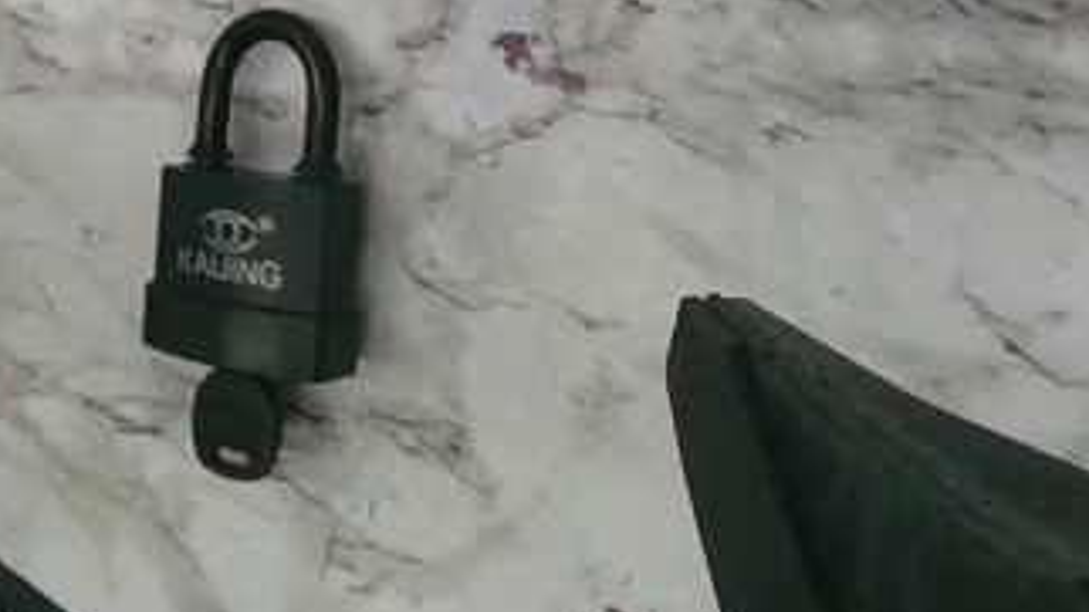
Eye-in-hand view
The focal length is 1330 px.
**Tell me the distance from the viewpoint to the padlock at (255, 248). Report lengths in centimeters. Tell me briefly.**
The z-distance from the camera to the padlock at (255, 248) is 31.8cm.

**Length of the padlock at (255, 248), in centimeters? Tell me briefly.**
Taking its longest dimension, the padlock at (255, 248) measures about 8.9cm.

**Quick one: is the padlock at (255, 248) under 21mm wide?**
no

